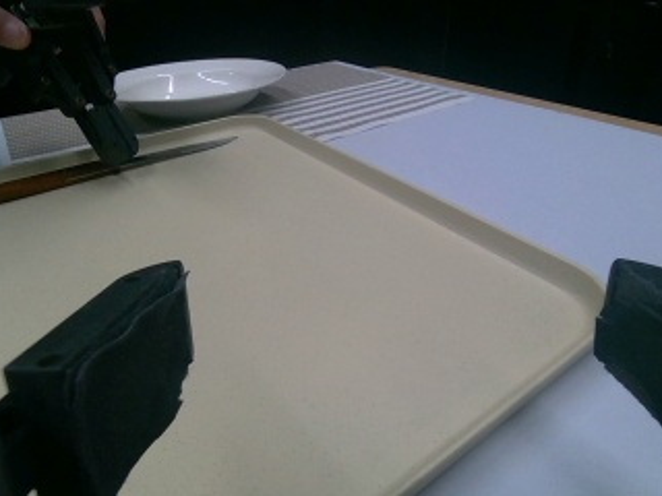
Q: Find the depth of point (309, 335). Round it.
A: 0.21 meters
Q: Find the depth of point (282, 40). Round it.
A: 0.83 meters
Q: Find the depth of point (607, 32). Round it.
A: 0.88 meters
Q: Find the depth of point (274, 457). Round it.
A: 0.16 meters
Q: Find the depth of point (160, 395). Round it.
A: 0.07 meters
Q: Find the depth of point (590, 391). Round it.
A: 0.17 meters
